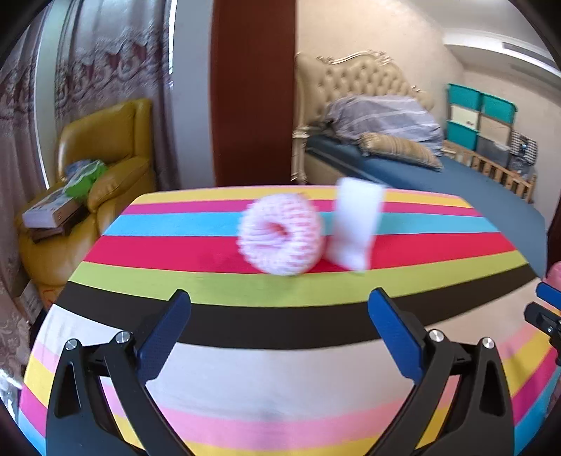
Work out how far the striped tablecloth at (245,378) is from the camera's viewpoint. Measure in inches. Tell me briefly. Close to 5.4 inches.
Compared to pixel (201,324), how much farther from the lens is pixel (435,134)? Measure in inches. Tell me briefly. 54.3 inches.
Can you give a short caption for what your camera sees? Gripper facing a colourful striped table in a bedroom
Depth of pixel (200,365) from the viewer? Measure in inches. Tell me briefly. About 5.6 inches from the camera.
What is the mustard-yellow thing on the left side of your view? It's a padded armchair with some items resting on it.
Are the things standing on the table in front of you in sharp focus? No, they look blurry, with smeared edges.
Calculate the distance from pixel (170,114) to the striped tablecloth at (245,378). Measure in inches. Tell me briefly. Straight line: 66.1 inches.
